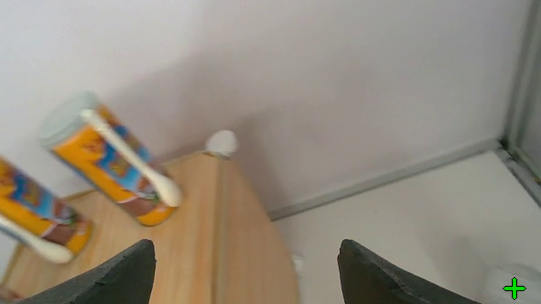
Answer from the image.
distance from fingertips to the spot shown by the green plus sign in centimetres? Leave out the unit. 39.3
